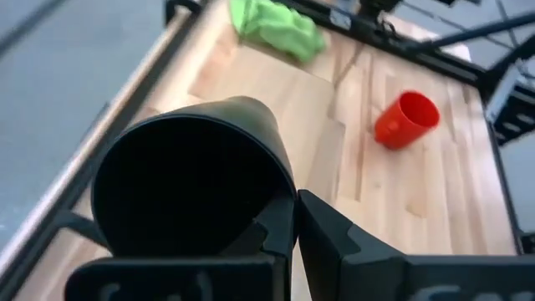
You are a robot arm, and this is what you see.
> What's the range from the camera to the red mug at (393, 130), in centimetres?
Approx. 50.3 centimetres.
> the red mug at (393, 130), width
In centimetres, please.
Approx. 7.6 centimetres.
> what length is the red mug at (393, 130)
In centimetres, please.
Approx. 12.0 centimetres.
